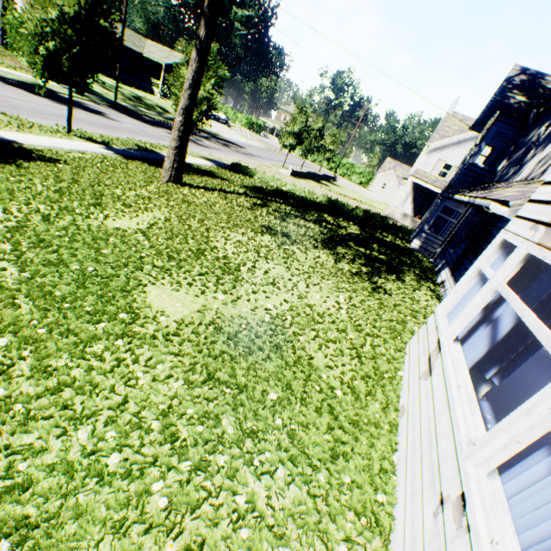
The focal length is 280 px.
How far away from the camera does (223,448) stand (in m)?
2.59

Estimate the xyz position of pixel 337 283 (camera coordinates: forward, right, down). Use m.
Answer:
(7.14, 1.62, 0.21)

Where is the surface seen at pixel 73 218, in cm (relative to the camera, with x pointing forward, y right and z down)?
(594, -435, -123)

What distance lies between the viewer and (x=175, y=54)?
42.4 metres

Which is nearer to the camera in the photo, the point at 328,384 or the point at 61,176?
the point at 328,384

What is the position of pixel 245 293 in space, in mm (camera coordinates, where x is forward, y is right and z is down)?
(5246, -566, 336)

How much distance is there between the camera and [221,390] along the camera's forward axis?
128 inches

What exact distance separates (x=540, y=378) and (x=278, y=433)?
741 cm

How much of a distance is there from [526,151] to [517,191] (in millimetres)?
6901

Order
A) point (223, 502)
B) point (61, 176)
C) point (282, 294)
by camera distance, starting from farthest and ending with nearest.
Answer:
point (61, 176) > point (282, 294) > point (223, 502)

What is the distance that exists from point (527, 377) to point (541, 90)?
1269cm

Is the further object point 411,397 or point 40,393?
point 411,397

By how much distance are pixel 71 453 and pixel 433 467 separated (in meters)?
3.07

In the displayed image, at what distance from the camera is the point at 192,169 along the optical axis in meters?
15.8

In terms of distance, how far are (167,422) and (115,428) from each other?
439 mm

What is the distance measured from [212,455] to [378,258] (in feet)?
29.2

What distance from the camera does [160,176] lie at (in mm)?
11898

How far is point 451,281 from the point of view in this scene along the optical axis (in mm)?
8922

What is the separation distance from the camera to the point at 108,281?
14.1 feet

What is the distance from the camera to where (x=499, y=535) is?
1.64 metres

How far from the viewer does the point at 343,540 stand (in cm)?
223

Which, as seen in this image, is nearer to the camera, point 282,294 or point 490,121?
point 282,294

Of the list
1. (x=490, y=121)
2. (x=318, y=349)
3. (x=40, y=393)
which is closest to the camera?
(x=40, y=393)
